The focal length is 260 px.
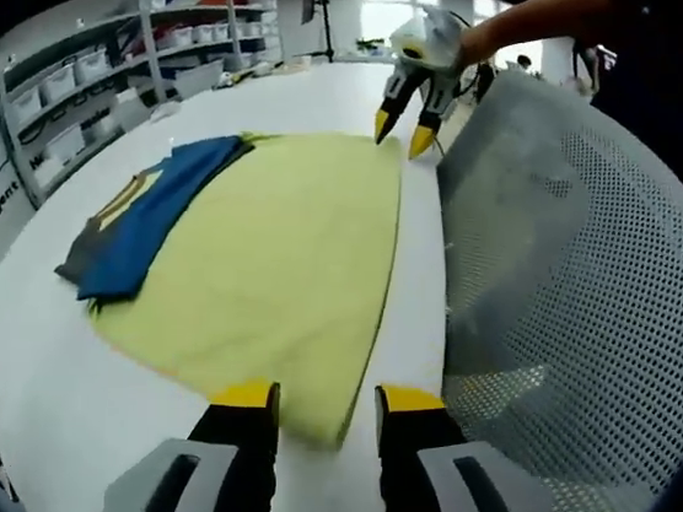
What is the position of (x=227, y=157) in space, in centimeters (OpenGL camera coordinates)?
(-16.2, 14.4, -33.4)

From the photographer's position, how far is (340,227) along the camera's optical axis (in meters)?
0.220

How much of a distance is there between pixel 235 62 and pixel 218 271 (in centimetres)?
399.2

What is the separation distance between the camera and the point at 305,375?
0.135 m

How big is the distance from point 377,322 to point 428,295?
0.042 meters

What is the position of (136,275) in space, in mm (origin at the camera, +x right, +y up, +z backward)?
(-183, -15, -181)

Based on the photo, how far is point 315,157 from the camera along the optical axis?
315mm

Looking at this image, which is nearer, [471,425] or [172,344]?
[471,425]

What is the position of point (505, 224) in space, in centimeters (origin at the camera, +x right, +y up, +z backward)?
(11.4, 2.3, -15.4)

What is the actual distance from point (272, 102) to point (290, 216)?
54.1cm

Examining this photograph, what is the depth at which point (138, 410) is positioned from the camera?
0.109 meters

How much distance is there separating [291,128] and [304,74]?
947 millimetres

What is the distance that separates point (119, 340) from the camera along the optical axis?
14.2 cm

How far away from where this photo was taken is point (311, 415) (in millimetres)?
119

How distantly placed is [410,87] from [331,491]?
0.408 meters

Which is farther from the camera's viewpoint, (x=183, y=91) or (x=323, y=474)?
(x=183, y=91)

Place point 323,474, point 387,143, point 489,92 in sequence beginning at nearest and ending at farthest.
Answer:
1. point 323,474
2. point 489,92
3. point 387,143

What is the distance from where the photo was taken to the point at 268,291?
17.6cm

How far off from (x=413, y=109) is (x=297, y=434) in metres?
0.589

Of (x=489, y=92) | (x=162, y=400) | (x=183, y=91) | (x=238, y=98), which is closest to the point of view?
(x=162, y=400)

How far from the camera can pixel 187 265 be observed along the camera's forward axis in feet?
0.641

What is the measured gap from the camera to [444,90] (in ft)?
0.848

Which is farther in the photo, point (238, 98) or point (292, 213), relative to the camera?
point (238, 98)
